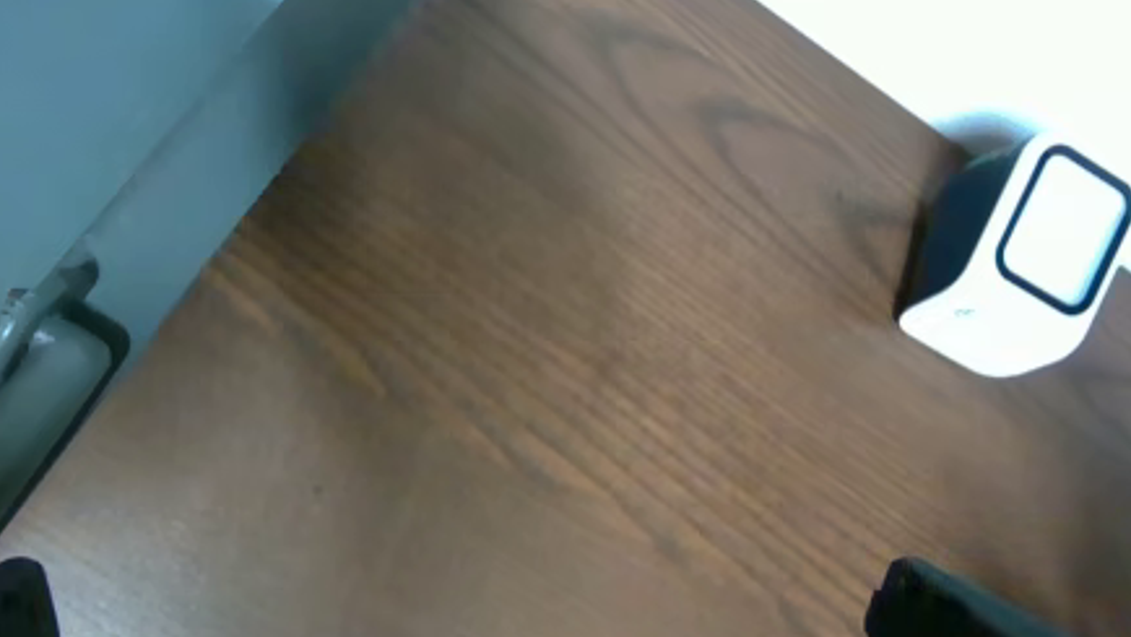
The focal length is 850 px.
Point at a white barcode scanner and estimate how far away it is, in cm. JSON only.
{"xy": [1036, 209], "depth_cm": 47.0}
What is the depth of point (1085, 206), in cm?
47.5
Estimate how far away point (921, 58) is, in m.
0.524
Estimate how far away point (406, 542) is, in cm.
40.0
